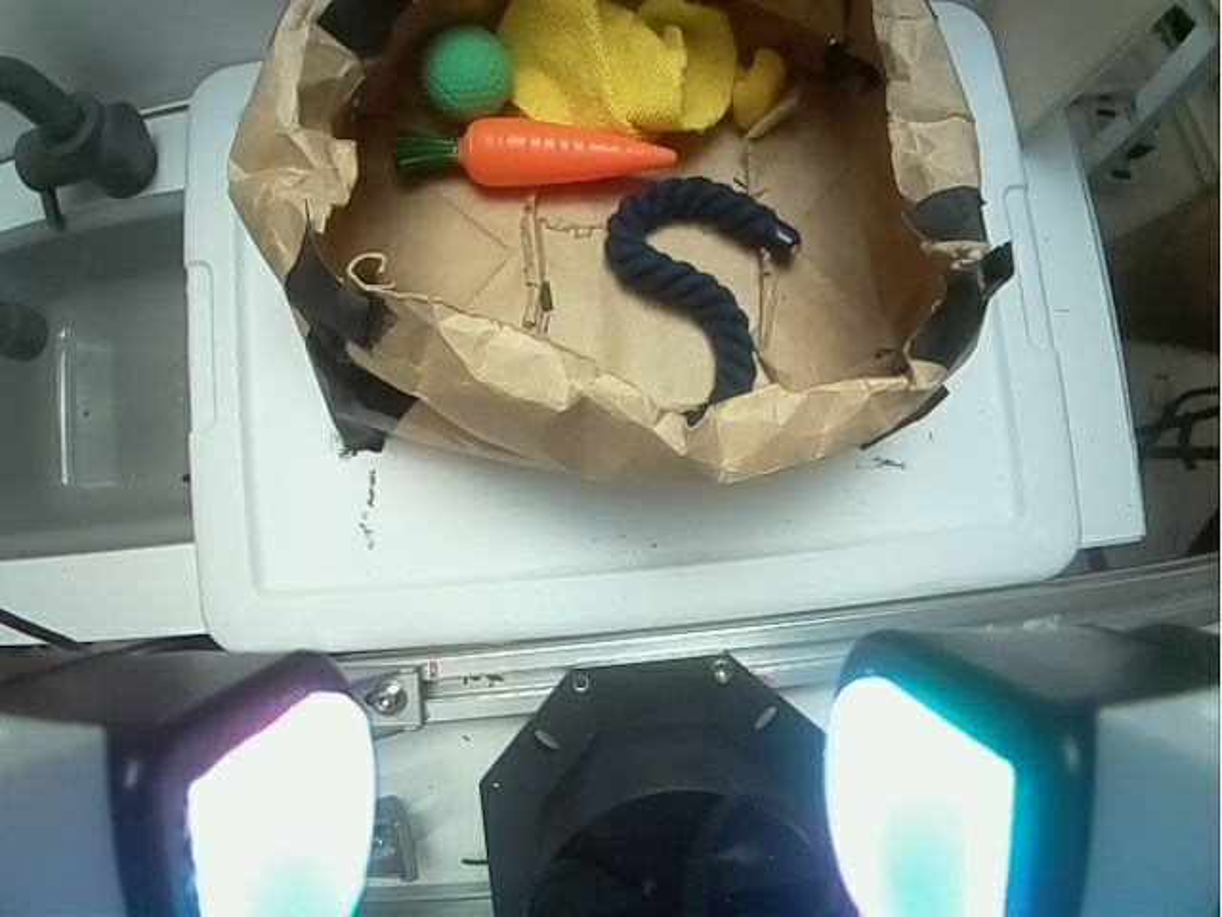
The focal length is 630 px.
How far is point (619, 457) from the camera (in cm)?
21.4
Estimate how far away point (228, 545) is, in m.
0.31
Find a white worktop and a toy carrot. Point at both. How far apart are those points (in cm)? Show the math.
White worktop: pixel (632, 547), depth ≈ 30.4 cm
Toy carrot: pixel (566, 155), depth ≈ 27.0 cm
Difference in the image plane ≈ 17.6 cm
Depth difference = 30.4 − 27.0 = 3.4 cm
Straight-line distance = √(difference in the image plane² + depth difference²) = √(17.6² + 3.4²) = 17.9 cm
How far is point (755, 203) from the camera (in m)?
0.28
